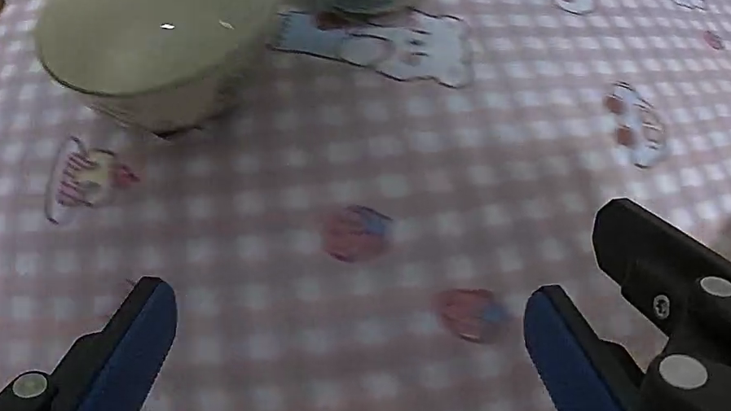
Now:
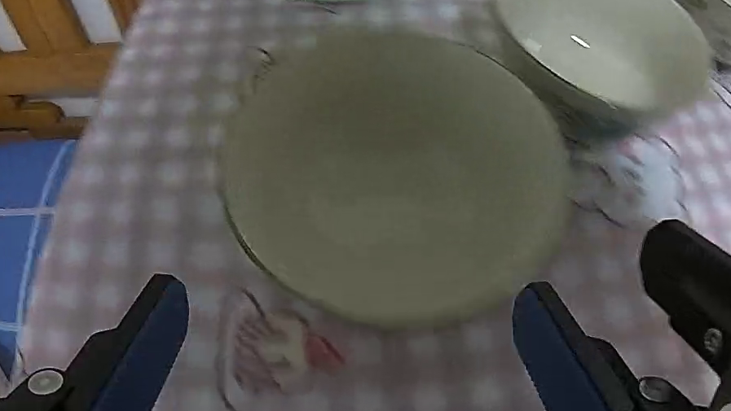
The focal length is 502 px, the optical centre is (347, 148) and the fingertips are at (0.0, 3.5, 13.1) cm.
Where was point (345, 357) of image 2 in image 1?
[140, 179]
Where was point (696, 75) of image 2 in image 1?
out of view
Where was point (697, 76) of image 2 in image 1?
out of view
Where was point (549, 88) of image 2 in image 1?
out of view
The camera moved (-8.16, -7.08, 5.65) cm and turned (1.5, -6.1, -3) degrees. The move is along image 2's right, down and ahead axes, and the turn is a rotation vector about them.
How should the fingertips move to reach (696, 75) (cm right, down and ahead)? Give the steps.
In image 1: out of view, so can't triangulate
Estimated depth ~ 21.1 cm
Right of the camera ~ 18.0 cm
Down from the camera ~ -3.8 cm
From the fingertips = (right, down, depth) - fingertips = (18.0, -3.8, 21.1) - (0.0, 3.5, 13.1) = (18.0, -7.3, 8.0) cm
Between the fingers? no
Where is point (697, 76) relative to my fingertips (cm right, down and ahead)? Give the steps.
In image 1: out of view, so can't triangulate
Estimated depth ~ 20.9 cm
Right of the camera ~ 17.8 cm
Down from the camera ~ -3.7 cm
From the fingertips = (right, down, depth) - fingertips = (17.8, -3.7, 20.9) - (0.0, 3.5, 13.1) = (17.8, -7.2, 7.8) cm
Between the fingers? no
